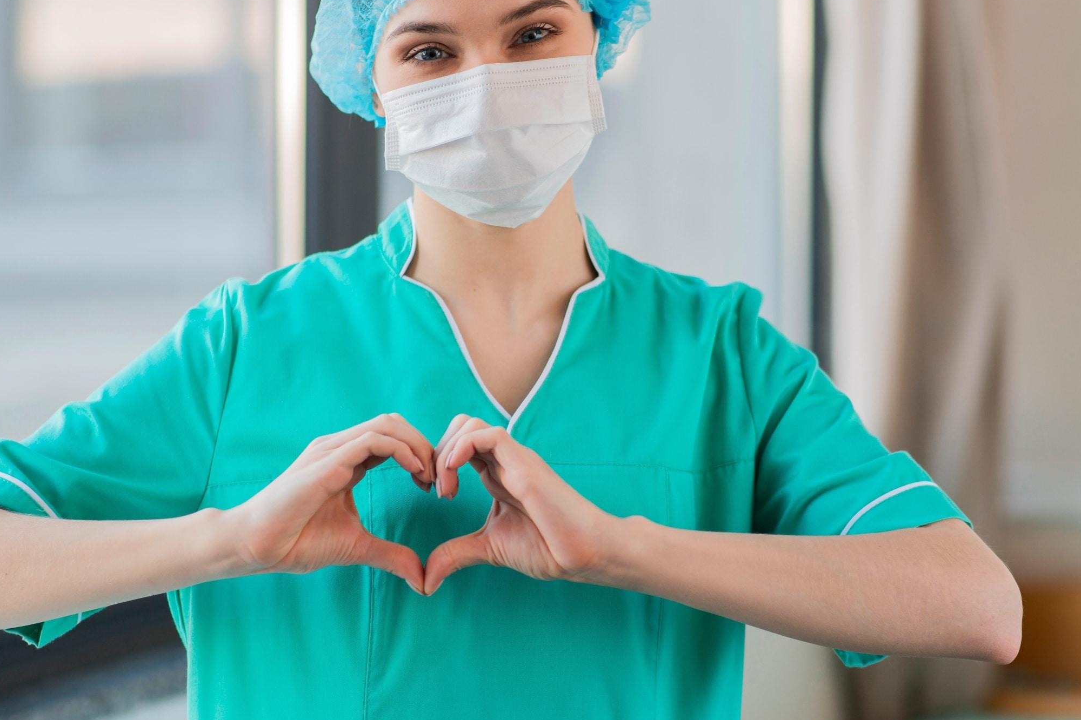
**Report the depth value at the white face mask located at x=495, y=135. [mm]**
938mm

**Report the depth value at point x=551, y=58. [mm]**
959mm

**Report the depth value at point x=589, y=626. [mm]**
932mm

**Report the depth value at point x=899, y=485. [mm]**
943mm

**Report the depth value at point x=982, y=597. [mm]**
905mm

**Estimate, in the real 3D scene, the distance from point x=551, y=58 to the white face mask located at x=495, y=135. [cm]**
6.3cm

